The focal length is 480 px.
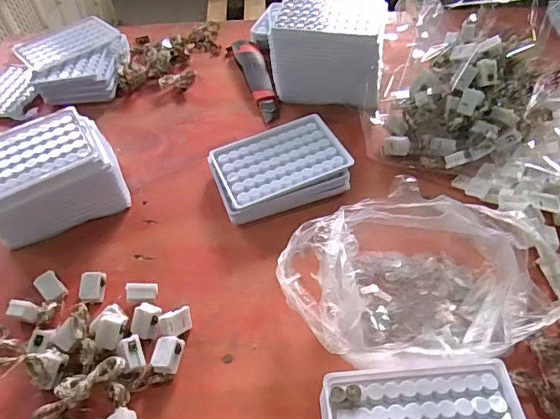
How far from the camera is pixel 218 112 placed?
61.8cm

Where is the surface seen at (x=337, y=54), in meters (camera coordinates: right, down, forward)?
(0.068, -0.181, 0.563)

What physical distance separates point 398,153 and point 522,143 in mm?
130

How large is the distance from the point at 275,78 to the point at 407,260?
29.4cm

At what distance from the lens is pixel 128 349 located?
383 mm

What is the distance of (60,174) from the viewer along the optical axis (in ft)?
1.515

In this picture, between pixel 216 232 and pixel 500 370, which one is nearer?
pixel 500 370

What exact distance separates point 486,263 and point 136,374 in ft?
1.019

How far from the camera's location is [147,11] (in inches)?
82.22

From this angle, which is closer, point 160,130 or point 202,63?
point 160,130

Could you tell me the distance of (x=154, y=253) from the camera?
0.478m

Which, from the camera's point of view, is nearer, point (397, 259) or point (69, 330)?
point (69, 330)

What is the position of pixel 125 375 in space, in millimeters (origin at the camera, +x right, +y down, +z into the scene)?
(-120, 130, 380)

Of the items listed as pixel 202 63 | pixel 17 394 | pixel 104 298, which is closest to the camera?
pixel 17 394

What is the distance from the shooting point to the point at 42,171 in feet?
1.510

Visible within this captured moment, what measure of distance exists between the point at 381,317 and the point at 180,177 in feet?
0.889

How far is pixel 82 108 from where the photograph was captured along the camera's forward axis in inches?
25.24

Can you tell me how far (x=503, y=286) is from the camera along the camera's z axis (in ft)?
1.299

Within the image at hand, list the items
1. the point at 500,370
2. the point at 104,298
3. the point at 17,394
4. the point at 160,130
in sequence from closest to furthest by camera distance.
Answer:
the point at 500,370 → the point at 17,394 → the point at 104,298 → the point at 160,130

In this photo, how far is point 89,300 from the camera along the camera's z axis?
1.432 ft

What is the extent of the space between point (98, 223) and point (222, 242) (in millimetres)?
137

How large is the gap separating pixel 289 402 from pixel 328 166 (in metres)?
0.235

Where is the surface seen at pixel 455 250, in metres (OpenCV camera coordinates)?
(0.165, 0.038, 0.451)
